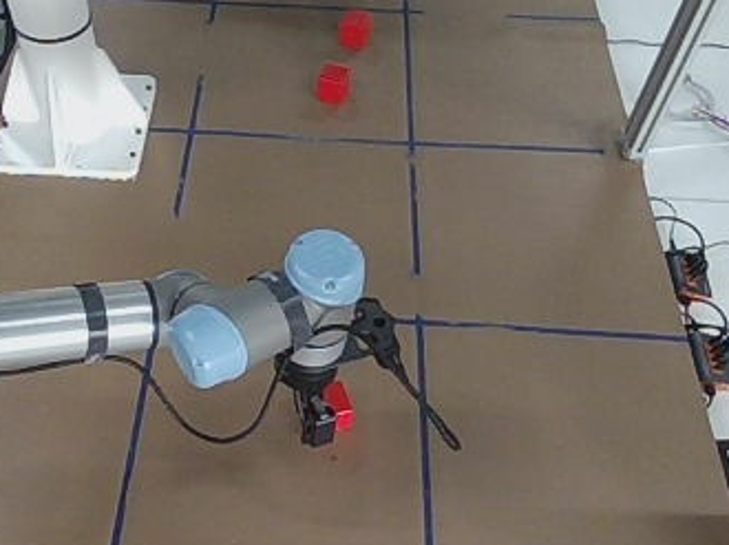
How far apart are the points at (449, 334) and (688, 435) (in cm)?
35.2
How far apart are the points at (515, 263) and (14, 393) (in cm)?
79.8
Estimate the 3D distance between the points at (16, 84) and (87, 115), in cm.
13.6
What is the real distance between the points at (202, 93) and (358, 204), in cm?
40.1
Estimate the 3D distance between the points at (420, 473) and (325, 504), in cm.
13.8
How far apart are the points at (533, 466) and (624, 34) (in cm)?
120.3
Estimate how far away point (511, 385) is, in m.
1.18
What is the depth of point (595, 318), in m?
1.25
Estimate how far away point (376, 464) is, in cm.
109.8
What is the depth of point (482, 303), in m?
1.26
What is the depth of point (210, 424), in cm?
112.9
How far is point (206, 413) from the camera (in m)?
1.14
